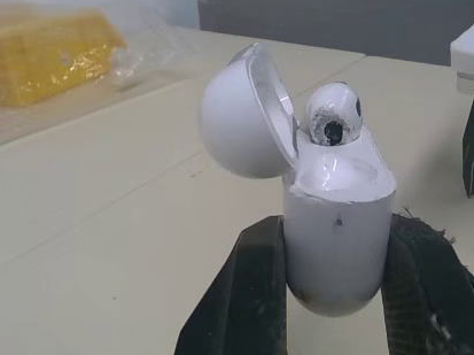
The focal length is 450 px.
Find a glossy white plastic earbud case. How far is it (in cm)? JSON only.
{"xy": [339, 184], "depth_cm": 7.6}
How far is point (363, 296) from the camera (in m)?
0.085
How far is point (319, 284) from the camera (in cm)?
8.2
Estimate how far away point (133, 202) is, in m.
0.307
